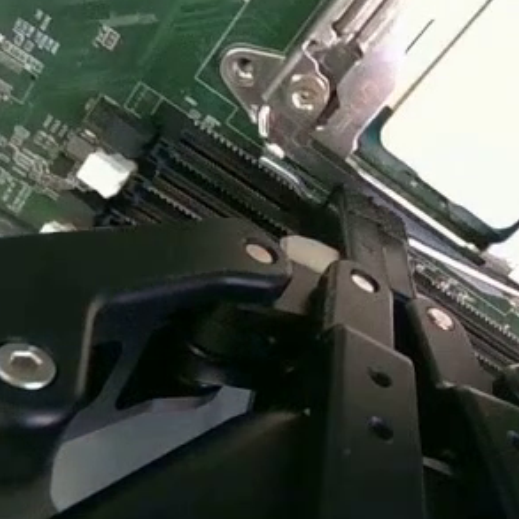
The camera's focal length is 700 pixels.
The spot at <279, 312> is 43 mm above the table.
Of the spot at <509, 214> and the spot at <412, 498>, the spot at <412, 498> is higher.
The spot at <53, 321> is 71 mm above the table.
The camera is 138 mm above the table.
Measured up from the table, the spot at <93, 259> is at 55 mm.
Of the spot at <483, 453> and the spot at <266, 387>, the spot at <483, 453> is higher.
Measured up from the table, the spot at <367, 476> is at 84 mm.
